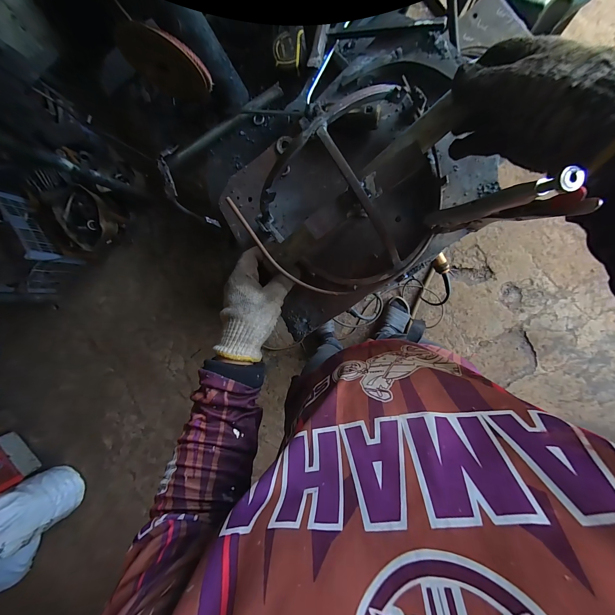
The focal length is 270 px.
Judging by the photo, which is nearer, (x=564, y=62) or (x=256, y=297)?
(x=564, y=62)

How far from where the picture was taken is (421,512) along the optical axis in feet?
0.55

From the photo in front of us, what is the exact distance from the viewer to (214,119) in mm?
455

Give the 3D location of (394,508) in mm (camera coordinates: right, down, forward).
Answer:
(56, 130, 174)

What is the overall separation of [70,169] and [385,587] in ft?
4.65

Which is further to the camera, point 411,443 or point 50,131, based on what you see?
point 50,131

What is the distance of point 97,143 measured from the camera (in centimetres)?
137.8

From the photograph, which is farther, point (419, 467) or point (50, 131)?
point (50, 131)

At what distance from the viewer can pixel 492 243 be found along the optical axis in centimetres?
109.0

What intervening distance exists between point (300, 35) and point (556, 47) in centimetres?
34.5

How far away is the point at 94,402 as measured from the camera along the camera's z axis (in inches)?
59.74

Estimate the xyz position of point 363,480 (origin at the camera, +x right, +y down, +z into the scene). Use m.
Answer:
(0.041, 0.127, 0.197)

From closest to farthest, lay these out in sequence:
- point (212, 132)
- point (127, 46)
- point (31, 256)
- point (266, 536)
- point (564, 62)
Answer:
point (266, 536), point (564, 62), point (127, 46), point (212, 132), point (31, 256)

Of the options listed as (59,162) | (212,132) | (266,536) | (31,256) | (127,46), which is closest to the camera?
(266,536)

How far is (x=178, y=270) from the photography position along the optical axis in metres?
1.40

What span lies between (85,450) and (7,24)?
7.264 feet

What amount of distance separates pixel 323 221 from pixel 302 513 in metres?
0.27

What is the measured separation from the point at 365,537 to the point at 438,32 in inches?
22.11

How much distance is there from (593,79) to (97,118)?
79.99 inches

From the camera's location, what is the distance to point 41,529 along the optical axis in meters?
1.36

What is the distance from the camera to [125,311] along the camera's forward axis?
1376 mm

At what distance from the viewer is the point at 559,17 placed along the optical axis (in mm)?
695

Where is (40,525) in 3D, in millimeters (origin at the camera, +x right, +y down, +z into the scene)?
(-1339, 1091, 1349)
